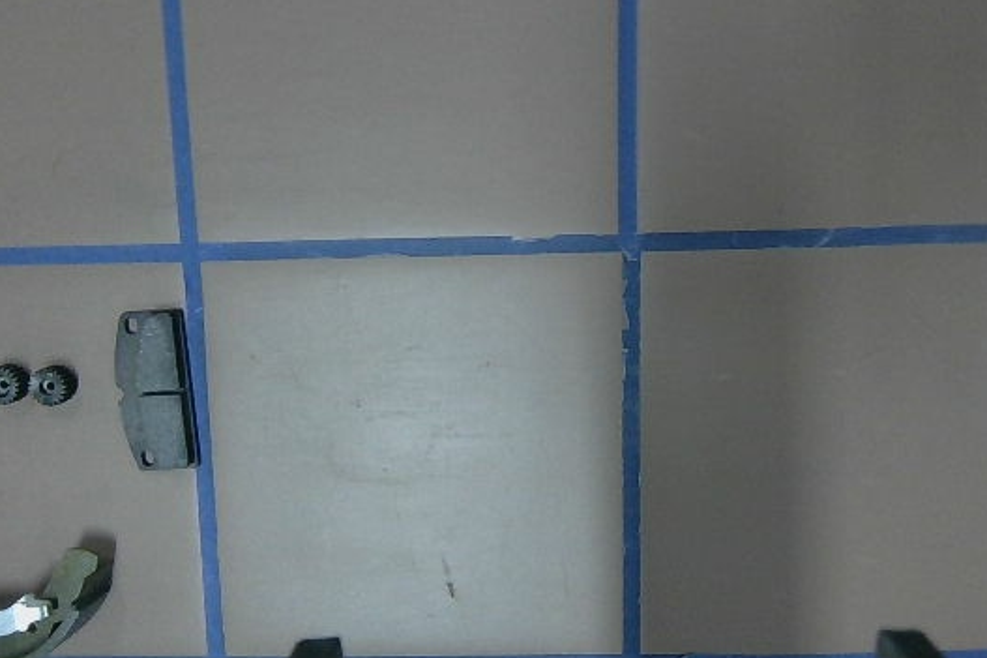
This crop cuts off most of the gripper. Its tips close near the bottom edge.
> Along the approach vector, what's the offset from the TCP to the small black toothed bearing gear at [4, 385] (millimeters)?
320 millimeters
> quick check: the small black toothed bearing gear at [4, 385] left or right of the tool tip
Left
